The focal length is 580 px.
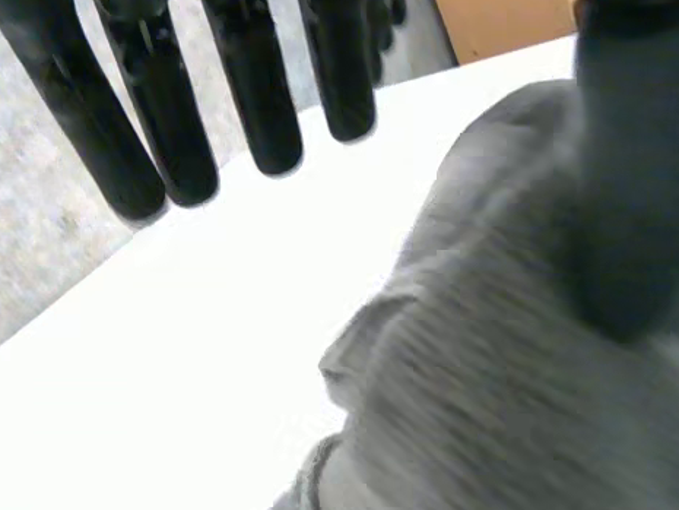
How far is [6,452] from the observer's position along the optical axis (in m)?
0.464

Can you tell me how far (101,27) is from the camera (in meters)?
0.769

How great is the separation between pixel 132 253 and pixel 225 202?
0.142 metres

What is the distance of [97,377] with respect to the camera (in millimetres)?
506

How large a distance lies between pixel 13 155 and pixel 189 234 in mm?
236

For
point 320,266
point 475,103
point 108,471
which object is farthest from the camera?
point 475,103

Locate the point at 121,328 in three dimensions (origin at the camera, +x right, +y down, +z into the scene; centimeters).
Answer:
(-22.1, 7.4, 57.4)

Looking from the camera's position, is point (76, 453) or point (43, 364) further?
point (43, 364)

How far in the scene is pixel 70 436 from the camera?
17.50 inches

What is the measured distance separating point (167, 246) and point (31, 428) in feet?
0.975

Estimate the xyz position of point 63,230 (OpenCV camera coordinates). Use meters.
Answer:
(-0.361, -0.033, 0.736)

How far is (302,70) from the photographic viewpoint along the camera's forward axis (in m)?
1.063

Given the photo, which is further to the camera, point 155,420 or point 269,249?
point 269,249

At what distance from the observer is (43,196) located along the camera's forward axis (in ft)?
2.359

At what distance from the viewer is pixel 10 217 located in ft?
2.270

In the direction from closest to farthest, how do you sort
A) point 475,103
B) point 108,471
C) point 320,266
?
point 108,471 → point 320,266 → point 475,103

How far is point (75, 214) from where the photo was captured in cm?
74.8

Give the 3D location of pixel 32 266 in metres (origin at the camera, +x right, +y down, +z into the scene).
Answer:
(-0.388, 0.015, 0.709)

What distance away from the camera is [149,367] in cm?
48.4

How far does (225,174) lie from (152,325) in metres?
0.378

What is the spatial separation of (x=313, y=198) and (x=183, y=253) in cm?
17.1

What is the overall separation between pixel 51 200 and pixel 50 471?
1.372 feet
